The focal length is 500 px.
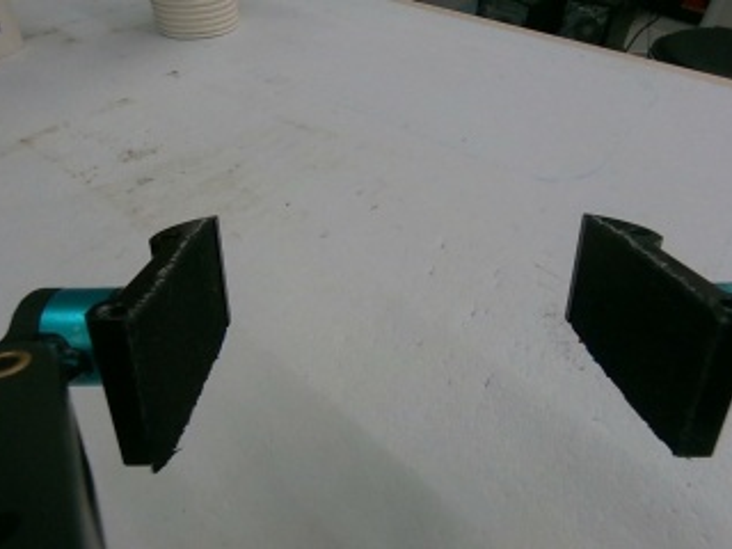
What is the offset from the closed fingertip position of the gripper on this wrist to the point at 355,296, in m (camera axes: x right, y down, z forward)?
(-0.012, 0.003, 0.098)

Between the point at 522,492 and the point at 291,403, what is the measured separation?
0.263 ft

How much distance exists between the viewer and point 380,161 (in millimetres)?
284

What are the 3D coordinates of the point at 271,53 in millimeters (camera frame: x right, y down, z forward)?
(-76, -177, 396)

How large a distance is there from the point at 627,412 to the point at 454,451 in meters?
0.063

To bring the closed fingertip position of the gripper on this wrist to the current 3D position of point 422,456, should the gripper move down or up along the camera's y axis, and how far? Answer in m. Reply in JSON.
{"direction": "down", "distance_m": 0.052}

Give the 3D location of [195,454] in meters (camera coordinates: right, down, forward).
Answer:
(-0.055, 0.058, 0.160)

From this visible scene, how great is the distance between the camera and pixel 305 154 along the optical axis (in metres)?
0.288

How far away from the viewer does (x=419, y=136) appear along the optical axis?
0.305 m

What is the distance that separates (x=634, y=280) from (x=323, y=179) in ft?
0.657

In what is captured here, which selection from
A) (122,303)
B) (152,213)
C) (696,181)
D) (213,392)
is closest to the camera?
(122,303)

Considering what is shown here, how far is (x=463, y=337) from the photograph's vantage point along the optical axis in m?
0.195

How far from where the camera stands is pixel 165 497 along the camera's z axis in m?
0.150

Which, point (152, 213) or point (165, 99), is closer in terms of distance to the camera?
point (152, 213)

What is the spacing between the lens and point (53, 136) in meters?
0.303

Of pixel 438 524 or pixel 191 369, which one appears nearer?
pixel 191 369

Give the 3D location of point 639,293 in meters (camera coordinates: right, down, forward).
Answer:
(0.049, 0.003, 0.089)

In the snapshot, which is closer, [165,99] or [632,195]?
[632,195]

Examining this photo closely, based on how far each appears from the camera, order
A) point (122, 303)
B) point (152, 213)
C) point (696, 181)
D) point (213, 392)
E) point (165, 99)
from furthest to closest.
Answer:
1. point (165, 99)
2. point (696, 181)
3. point (152, 213)
4. point (213, 392)
5. point (122, 303)

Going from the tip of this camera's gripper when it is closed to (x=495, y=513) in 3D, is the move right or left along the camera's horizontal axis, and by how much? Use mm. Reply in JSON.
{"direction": "right", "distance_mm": 31}

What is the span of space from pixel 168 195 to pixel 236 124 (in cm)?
7.9

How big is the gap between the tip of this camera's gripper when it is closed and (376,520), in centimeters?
7.5

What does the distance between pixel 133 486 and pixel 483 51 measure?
38.8 centimetres

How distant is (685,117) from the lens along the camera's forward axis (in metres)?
0.324

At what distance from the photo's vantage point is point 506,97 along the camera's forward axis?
342mm

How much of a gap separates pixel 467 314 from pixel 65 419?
165mm

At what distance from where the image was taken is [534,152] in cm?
29.3
